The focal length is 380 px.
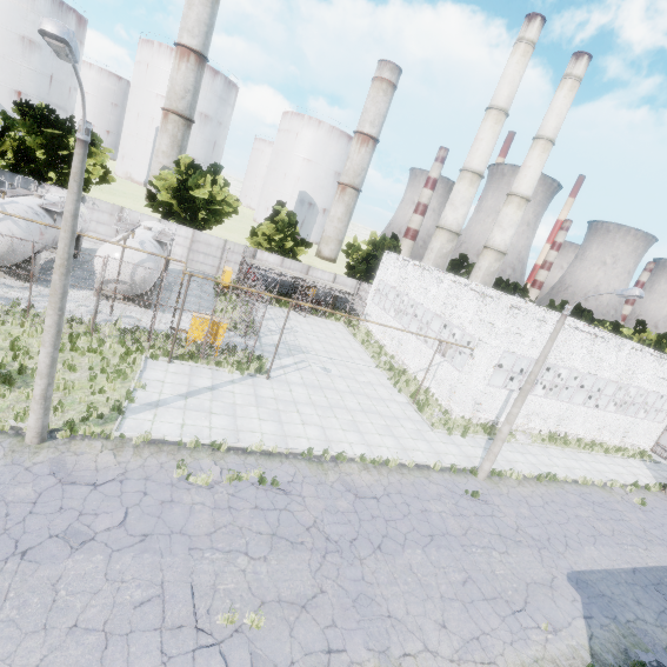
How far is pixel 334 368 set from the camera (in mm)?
24945

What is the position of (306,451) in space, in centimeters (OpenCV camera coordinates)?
(-104, 471, 1514)

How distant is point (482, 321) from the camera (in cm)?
2307

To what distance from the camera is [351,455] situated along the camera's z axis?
52.2 feet

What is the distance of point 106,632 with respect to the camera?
764 cm

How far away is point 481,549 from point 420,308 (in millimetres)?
30217

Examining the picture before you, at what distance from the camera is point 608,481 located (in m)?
21.8

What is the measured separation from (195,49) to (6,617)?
8309 cm

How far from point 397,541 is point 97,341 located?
1546 cm

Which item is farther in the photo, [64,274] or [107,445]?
[107,445]

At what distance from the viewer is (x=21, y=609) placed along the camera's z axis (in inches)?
298

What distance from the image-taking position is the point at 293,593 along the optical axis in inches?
376

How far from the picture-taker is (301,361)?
79.3 ft

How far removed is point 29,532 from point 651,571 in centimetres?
2192

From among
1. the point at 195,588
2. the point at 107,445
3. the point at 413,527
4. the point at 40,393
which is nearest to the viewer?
the point at 195,588

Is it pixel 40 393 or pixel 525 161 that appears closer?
pixel 40 393

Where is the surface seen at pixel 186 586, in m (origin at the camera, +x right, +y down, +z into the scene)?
(-3.36, 5.83, 8.88)

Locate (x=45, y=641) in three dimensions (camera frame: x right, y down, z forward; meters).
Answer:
(-5.28, 5.68, 7.23)

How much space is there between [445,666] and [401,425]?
38.8ft

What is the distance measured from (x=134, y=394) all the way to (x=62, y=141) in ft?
89.7

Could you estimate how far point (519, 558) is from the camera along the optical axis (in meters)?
13.4

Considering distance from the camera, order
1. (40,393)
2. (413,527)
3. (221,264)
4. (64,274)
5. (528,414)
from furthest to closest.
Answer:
(221,264)
(528,414)
(413,527)
(40,393)
(64,274)
